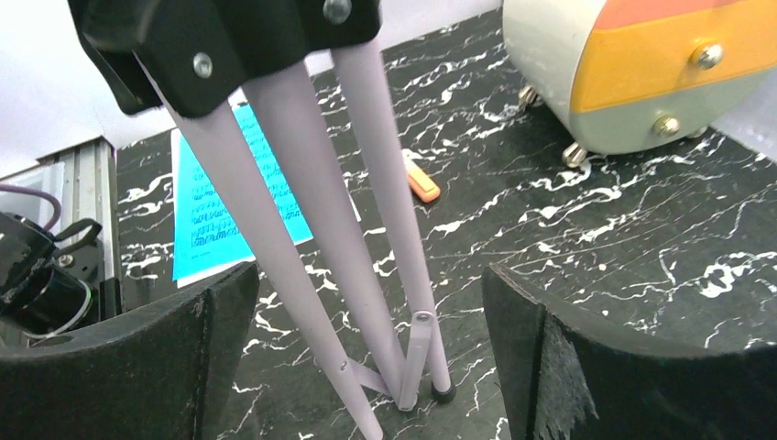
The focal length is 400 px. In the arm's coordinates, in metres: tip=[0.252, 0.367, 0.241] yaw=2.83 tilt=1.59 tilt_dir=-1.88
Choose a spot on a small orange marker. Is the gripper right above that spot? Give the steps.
Small orange marker: pixel (424, 187)
Spot straight below the gripper: (411, 427)
Error right in the picture ≈ 0.028 m
Error up in the picture ≈ 0.242 m
Picture right, in the arm's axes = (cos(yaw), sin(yaw)) = (cos(2.83), sin(2.83)) = (-0.952, 0.307)
Picture up, in the arm's axes = (-sin(yaw), cos(yaw)) = (-0.307, -0.952)
Move = error right · picture right + error up · picture up = 0.028 · (-0.952, 0.307) + 0.242 · (-0.307, -0.952) = (-0.101, -0.222) m
Goal = tip + move = (0.252, 0.367) + (-0.101, -0.222) = (0.151, 0.145) m
Distance to move = √((-0.101)² + (-0.222)²) = 0.244 m
Lined up (within 0.02 m)? 0.244 ≥ 0.02, so no
